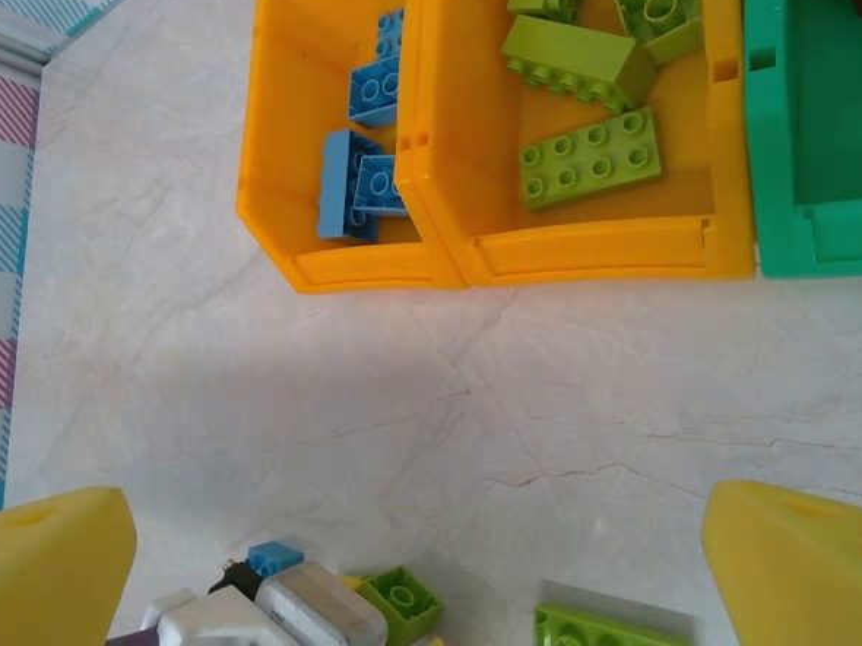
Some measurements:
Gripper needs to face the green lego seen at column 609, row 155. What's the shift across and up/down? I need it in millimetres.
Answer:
right 89, up 16
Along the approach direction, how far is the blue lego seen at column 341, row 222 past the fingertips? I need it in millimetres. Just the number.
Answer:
244
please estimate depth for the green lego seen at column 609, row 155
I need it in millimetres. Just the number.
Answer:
258
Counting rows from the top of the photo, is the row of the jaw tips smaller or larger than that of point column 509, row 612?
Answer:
smaller
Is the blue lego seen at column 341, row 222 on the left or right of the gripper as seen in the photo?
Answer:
left
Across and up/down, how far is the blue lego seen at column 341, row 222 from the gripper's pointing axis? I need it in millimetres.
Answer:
left 40, down 34
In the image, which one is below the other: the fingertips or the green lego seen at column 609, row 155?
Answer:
the fingertips
